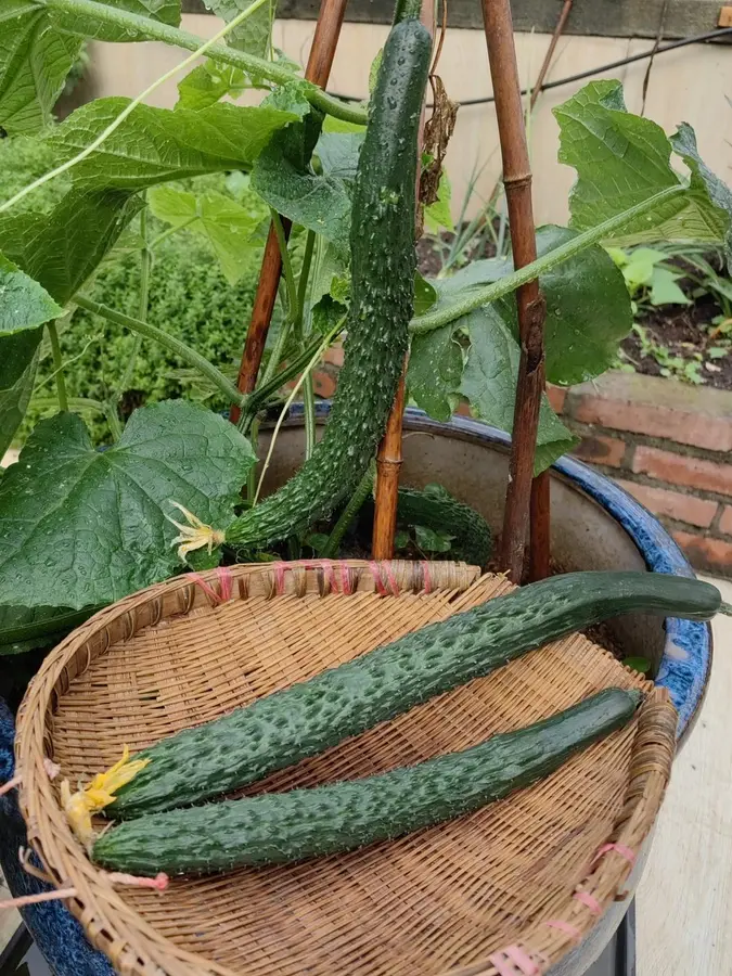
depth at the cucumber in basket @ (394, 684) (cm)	53.4
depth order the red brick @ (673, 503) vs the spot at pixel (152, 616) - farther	red brick @ (673, 503)
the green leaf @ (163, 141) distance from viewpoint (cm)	56.7
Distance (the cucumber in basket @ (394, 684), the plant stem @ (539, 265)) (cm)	23.5
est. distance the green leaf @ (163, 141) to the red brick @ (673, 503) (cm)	67.8
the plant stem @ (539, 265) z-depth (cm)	56.2
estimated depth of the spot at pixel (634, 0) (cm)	121.1
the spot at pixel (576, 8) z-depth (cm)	124.7
